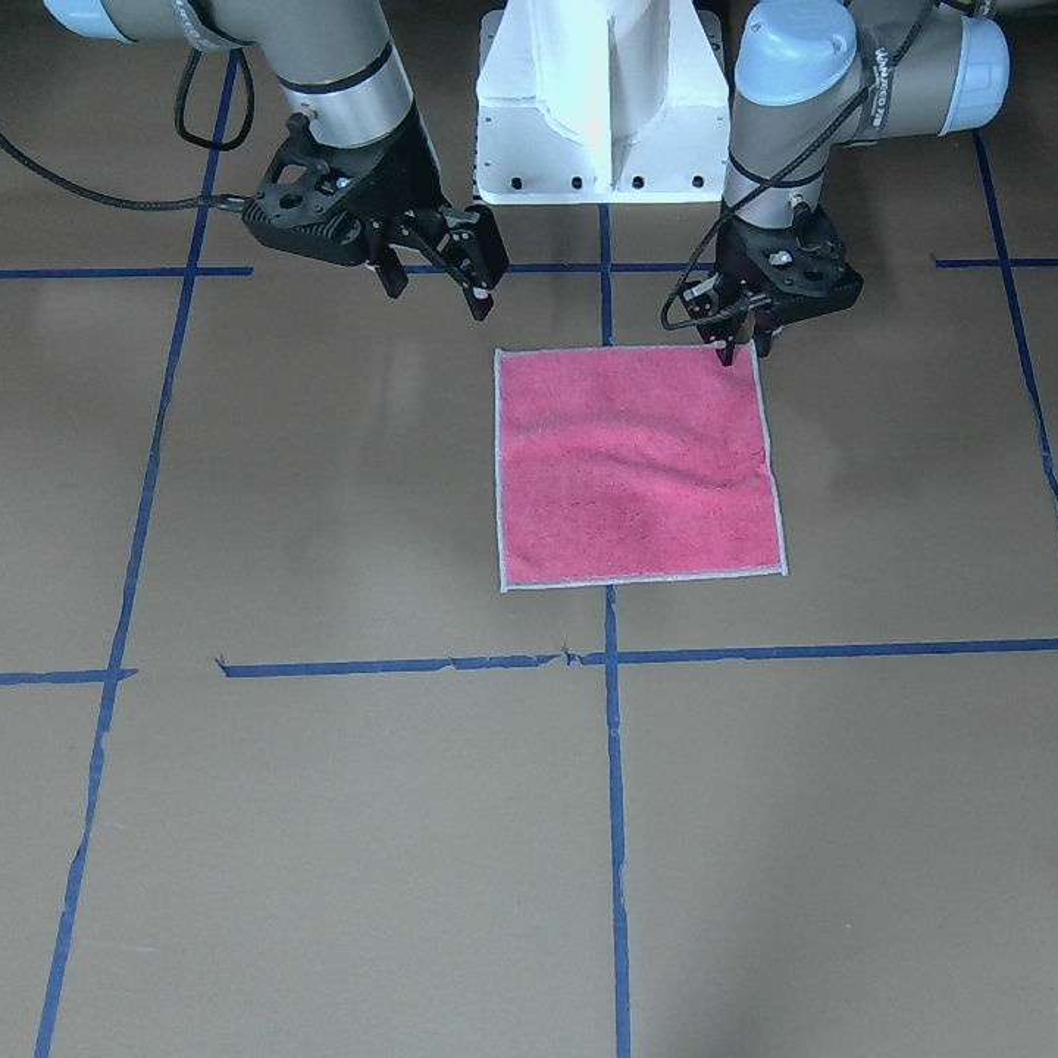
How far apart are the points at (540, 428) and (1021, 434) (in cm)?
44.3
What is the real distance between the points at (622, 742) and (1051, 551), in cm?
40.8
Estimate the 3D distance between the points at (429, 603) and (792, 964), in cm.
40.3
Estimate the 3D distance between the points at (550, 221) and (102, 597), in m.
0.535
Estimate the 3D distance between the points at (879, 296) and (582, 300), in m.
0.292
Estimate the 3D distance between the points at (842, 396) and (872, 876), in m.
0.430
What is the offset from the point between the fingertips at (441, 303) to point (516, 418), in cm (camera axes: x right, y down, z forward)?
4.3, 8.0, 10.5
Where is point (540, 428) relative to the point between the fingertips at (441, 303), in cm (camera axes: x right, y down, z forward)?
6.5, 9.0, 9.9
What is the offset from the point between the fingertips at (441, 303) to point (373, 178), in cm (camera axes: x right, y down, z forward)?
-0.4, -4.2, -16.5
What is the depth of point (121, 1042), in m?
0.705
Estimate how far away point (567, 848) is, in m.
0.775
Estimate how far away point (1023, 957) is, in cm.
75.5
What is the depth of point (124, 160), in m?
1.020
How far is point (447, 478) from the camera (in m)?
0.891
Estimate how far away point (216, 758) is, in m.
0.789
